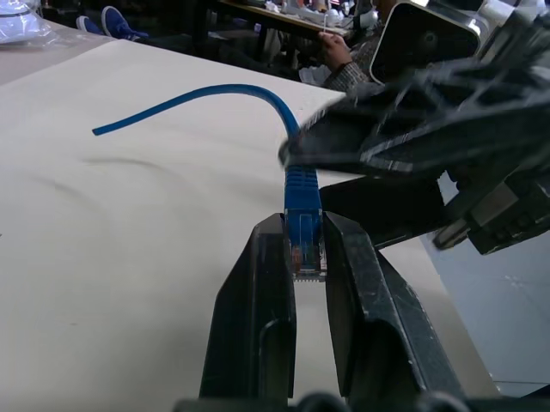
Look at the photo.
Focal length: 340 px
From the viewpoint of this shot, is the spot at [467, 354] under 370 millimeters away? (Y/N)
Y

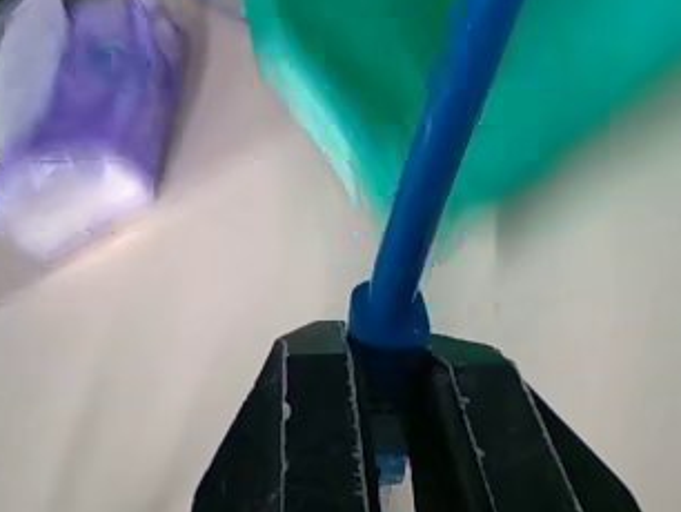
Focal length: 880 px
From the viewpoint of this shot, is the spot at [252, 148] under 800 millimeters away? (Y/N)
Y

